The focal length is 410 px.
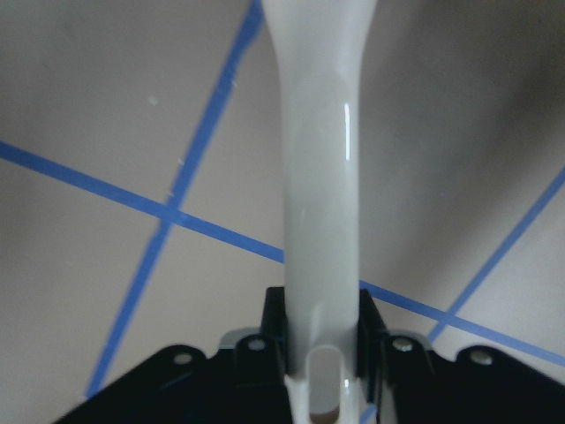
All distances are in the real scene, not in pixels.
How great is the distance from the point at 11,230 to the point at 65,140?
0.235ft

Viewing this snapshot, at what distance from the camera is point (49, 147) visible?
0.780ft

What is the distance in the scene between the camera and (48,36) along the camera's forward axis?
8.36 inches

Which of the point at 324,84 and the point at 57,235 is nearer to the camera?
the point at 324,84

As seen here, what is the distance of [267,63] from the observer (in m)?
0.23

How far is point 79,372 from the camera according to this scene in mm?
315

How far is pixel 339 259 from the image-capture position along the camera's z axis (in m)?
0.13

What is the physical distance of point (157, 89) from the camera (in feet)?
0.76

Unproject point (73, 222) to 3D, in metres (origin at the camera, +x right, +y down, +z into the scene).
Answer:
(-0.136, 0.007, 0.261)

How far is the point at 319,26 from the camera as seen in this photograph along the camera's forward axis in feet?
0.37

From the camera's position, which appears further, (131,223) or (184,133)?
(131,223)

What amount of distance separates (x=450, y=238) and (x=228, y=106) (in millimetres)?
187

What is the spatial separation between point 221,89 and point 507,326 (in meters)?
0.31

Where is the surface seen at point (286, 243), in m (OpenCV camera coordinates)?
(-0.001, 0.010, 0.130)

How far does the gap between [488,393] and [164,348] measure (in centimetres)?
7.7

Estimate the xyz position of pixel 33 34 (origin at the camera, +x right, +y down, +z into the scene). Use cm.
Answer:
(-13.2, -9.1, 21.1)

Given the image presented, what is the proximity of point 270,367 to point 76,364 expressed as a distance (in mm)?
276

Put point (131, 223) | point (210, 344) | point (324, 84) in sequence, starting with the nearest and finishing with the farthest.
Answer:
point (324, 84) → point (131, 223) → point (210, 344)

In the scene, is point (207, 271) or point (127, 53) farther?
point (207, 271)

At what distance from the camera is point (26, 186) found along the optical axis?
0.25m

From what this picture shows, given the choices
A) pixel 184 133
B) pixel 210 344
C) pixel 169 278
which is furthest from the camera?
pixel 210 344

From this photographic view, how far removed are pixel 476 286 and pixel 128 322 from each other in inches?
10.64

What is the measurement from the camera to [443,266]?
318 millimetres
